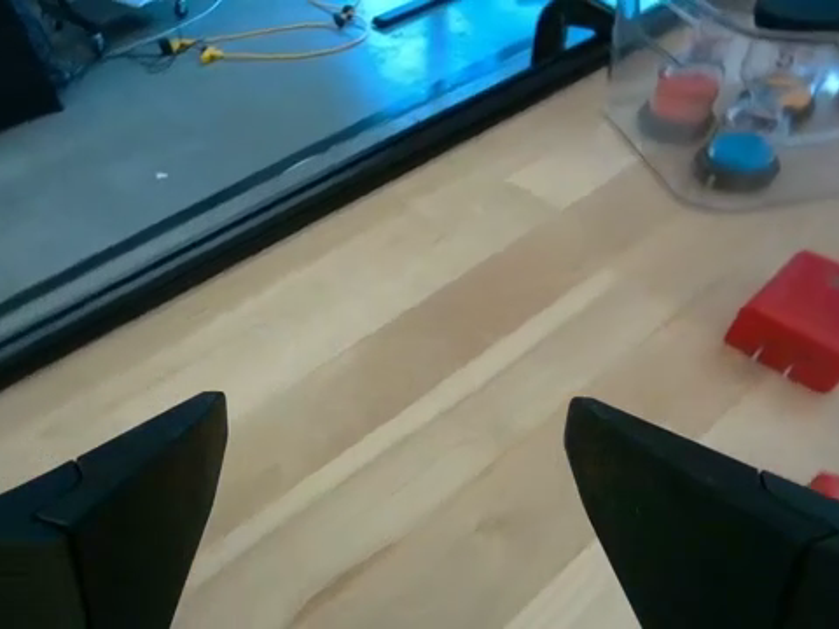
How far is the red charger block near (811, 320) from my fingertips? [millimeters] Digits only. 240
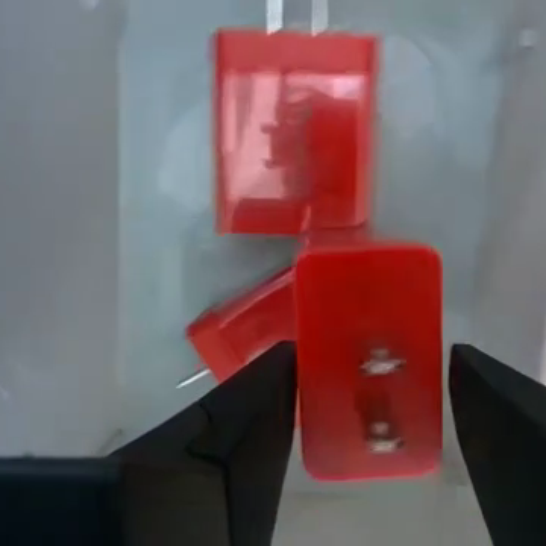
How far is the red plug block near (293, 78) from my fingertips? [millimeters] Digits only. 78
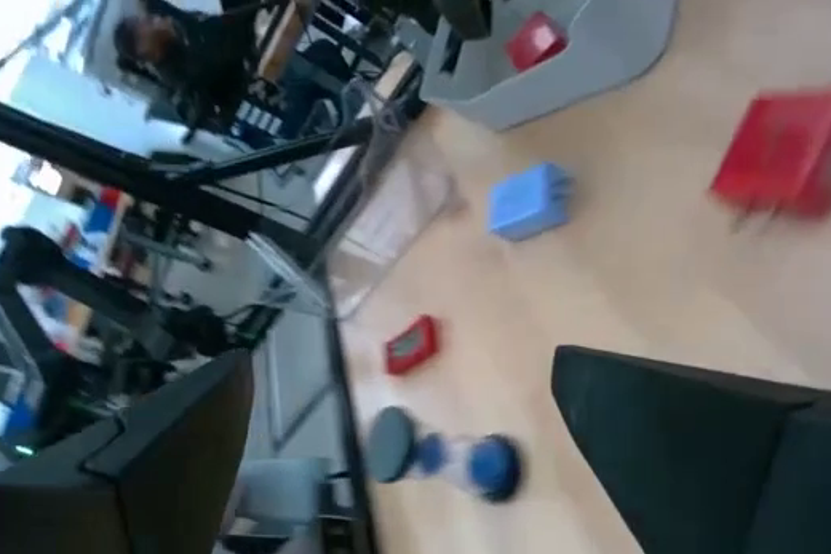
How far is the red block near (804, 128) from my fingertips? [millimeters] Digits only. 262
